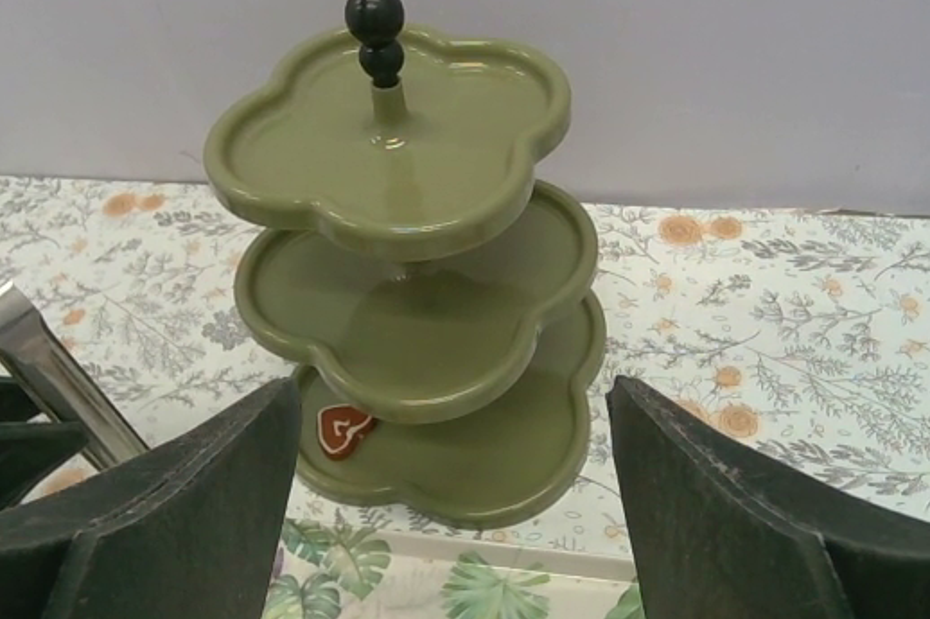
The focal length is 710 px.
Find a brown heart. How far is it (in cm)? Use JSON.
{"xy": [345, 426], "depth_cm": 55.7}
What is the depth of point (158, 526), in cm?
8.1
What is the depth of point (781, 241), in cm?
62.8
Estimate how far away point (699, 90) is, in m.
0.58
